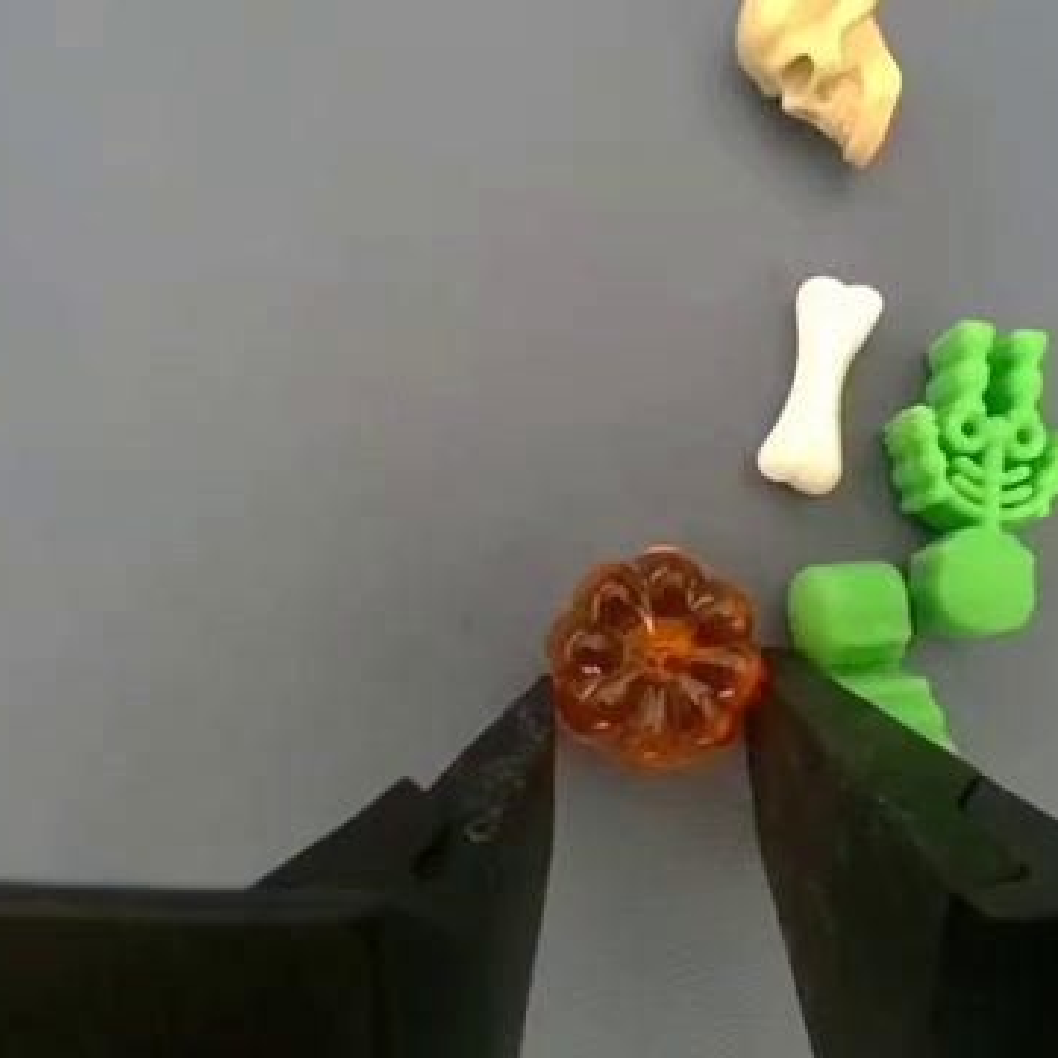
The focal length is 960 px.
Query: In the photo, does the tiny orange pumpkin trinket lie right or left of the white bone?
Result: Left.
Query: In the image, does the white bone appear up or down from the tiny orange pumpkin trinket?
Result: Up.
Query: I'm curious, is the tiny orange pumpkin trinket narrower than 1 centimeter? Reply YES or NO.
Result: NO.
